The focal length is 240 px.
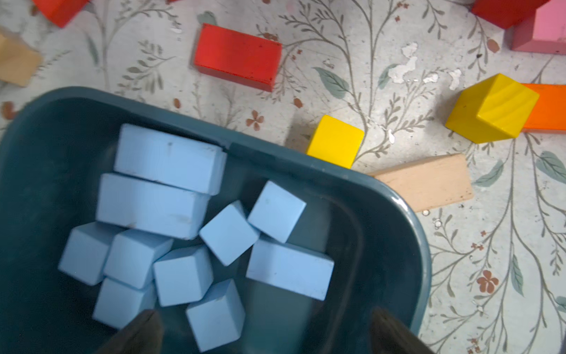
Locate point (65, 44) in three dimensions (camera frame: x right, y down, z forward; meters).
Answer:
(-0.168, -0.096, 0.176)

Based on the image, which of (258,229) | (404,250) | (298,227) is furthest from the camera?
(298,227)

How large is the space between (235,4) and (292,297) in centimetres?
20.8

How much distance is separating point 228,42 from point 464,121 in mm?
171

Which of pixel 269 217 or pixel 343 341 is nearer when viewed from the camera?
pixel 269 217

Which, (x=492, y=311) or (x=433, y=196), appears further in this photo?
(x=492, y=311)

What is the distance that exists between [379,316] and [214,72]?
17.0 centimetres

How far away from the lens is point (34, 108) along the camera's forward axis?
0.119m

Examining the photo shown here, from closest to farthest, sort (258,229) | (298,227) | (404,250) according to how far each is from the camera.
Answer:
1. (404,250)
2. (258,229)
3. (298,227)

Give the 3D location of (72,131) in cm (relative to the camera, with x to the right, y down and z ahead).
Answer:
(-13.3, -2.7, 14.3)

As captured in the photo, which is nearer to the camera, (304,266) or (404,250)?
(404,250)

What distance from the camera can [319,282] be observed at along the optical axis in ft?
0.534

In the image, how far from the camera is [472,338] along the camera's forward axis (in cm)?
18.5

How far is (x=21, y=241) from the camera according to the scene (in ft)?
0.442

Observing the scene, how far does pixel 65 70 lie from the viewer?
0.177 m

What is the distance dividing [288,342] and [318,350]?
0.024m

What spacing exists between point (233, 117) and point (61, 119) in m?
0.103

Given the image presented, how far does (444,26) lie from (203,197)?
0.205 meters

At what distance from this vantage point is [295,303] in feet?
0.580

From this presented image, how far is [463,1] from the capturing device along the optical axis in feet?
0.581

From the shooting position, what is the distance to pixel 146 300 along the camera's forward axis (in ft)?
0.510

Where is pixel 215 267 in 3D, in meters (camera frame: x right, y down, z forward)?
(-0.052, 0.066, 0.177)

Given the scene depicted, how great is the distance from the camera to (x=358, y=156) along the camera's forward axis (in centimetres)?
18.1
